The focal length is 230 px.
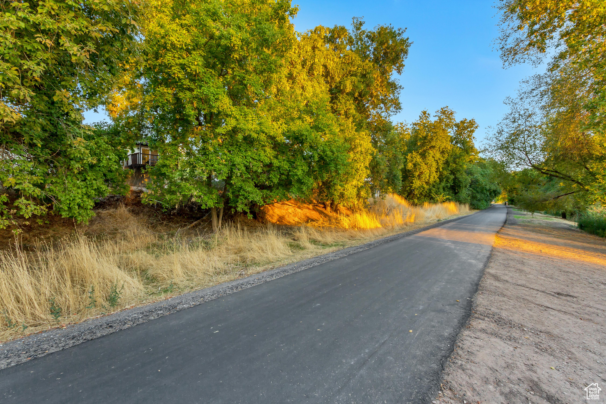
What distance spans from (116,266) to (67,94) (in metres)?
3.62

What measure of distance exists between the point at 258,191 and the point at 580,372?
26.5 feet

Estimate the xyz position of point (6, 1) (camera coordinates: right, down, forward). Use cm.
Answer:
(-543, -367, 428)

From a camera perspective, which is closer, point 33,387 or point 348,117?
point 33,387

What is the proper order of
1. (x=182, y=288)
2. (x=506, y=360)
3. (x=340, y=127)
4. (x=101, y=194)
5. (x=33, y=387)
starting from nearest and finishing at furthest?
(x=33, y=387)
(x=506, y=360)
(x=182, y=288)
(x=101, y=194)
(x=340, y=127)

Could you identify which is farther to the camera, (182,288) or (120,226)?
(120,226)

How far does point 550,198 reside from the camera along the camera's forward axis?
14914 millimetres

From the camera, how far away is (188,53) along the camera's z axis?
296 inches

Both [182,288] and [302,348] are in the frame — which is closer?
[302,348]

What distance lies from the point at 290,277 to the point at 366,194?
31.0ft

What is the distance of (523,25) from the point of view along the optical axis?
10.5m

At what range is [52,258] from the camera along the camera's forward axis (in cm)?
530

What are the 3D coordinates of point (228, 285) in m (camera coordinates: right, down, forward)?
(-1.48, 1.66, 4.67)

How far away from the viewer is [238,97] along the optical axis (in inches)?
349

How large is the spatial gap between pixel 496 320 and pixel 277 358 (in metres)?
3.08

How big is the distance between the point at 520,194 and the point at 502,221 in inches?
139

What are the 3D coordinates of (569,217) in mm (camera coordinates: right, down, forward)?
(25755, 1459, 22547)

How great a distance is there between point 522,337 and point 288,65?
11.8 m

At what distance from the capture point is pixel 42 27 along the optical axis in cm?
398

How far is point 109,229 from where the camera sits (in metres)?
8.87

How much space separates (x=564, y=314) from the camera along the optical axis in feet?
11.6

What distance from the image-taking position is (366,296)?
4000 millimetres

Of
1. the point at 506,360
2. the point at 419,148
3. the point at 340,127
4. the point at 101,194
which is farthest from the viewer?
the point at 419,148
